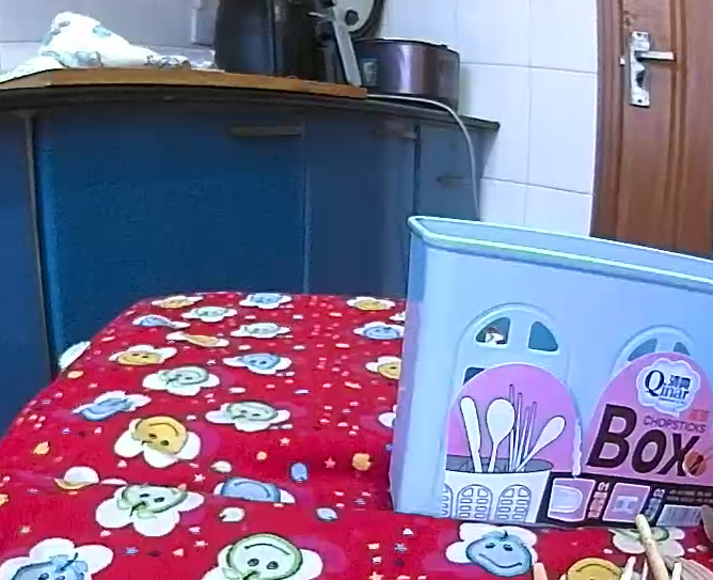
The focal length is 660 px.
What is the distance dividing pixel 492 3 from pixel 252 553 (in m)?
1.625

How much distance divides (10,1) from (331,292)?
797mm

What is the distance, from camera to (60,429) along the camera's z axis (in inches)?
11.64

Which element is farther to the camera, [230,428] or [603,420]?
[230,428]

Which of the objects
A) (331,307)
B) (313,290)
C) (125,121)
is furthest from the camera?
(313,290)

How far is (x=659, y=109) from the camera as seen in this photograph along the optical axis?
138.7 centimetres

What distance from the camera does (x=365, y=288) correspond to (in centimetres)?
122.6

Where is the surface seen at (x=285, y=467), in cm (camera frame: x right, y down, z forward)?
(-3.3, 8.3, 29.9)

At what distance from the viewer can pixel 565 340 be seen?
0.772ft

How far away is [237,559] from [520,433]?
115mm

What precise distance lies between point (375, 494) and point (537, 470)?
0.084 m

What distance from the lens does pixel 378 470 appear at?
30.6cm

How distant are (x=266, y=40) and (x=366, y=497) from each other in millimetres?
1107

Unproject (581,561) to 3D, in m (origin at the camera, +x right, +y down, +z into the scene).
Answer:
(0.087, 0.094, 0.220)

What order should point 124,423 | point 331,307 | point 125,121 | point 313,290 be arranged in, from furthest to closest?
point 313,290, point 125,121, point 331,307, point 124,423

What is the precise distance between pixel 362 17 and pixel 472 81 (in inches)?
12.57

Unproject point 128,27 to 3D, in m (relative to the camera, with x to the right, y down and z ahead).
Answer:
(-0.440, -0.574, 1.258)

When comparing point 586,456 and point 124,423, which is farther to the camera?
point 124,423

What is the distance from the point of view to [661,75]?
1367 mm

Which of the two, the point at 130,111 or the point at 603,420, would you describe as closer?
the point at 603,420

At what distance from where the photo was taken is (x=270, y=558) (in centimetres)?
21.3

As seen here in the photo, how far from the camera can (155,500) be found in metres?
0.238

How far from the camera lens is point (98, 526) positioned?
22.0cm
